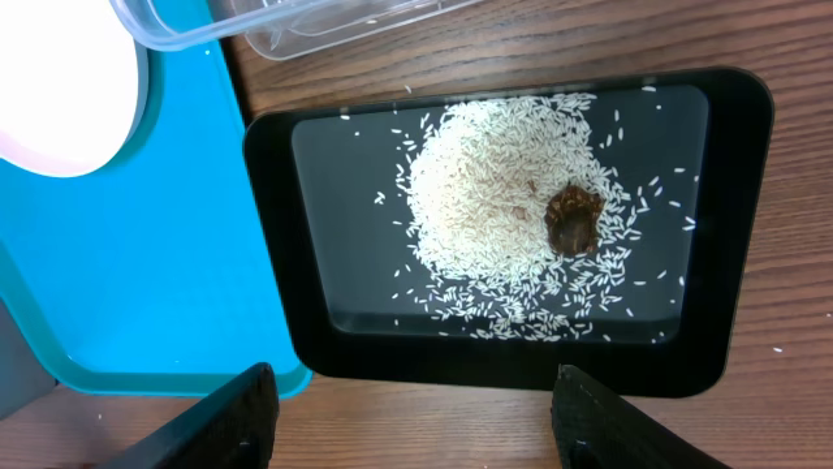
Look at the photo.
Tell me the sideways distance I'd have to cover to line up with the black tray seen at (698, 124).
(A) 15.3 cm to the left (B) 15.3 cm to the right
(B)

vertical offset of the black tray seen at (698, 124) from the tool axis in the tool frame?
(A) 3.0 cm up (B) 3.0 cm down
(A)

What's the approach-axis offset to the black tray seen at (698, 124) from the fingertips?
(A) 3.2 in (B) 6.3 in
(B)

